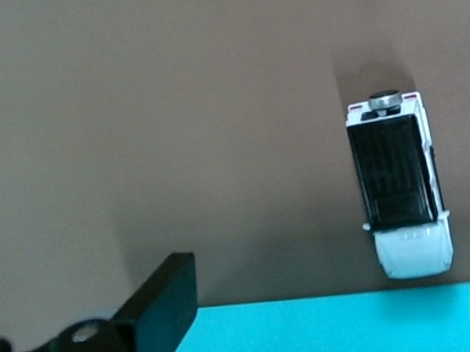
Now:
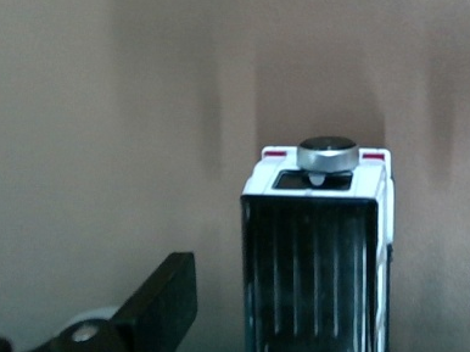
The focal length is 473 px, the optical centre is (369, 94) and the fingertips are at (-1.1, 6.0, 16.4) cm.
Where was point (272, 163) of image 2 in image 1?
[356, 111]
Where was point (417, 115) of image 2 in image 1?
[431, 70]
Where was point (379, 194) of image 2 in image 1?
[416, 112]
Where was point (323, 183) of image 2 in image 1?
[386, 114]
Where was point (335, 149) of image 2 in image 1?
[388, 95]
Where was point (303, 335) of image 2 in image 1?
[393, 191]
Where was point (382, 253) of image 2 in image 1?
[426, 146]
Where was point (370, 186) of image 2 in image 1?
[411, 109]
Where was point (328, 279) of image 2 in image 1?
[399, 160]
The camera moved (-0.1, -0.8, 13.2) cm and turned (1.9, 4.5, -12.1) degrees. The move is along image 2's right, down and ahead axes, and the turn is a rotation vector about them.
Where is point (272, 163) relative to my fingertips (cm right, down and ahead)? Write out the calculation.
Match in image 1: (356, 111)
Lens distortion: small
Corrected for the turn = (356, 111) rotated by (-1.9, -4.5, 12.1) degrees = (314, 120)
Parallax in y = 120 - 163 = -43 px
Pixels from centre = 120 - 94 = 26 px
Depth = (focal length * move down - pixels from centre * move ahead) / parallax = (473 * (-0.8) - 26 * 13.2) / (-43) = (-378.4 - 343.2) / (-43) = -721.6 / (-43) = 16.8 cm
Right of the camera = (x - centre x) * depth / focal length = (272 - 369) * 16.8 / 473 = -3.4 cm
Down from the camera = (y - centre y) * depth / focal length = (163 - 94) * 16.8 / 473 = 2.5 cm
From the fingertips = (right, down, depth) - fingertips = (-3.4, 2.5, 16.8) - (-1.1, 6.0, 16.4) = (-2.3, -3.5, 0.4) cm
Would closing now pinch that exact spot? no
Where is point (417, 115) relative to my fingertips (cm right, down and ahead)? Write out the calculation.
Match in image 1: (431, 70)
Lens distortion: small
Corrected for the turn = (431, 70) rotated by (-1.9, -4.5, 12.1) degrees = (396, 95)
Parallax in x = 396 - 417 = -21 px
Pixels from centre = 396 - 369 = 27 px
Depth = (focal length * move right - pixels from centre * move ahead) / parallax = (473 * (-0.1) - 27 * 13.2) / (-21) = (-47.3 - 356.4) / (-21) = -403.7 / (-21) = 19.2 cm
Right of the camera = (x - centre x) * depth / focal length = (417 - 369) * 19.2 / 473 = 1.9 cm
Down from the camera = (y - centre y) * depth / focal length = (115 - 94) * 19.2 / 473 = 0.9 cm
From the fingertips = (right, down, depth) - fingertips = (1.9, 0.9, 19.2) - (-1.1, 6.0, 16.4) = (3.0, -5.1, 2.8) cm
Would closing now pinch that exact spot? no
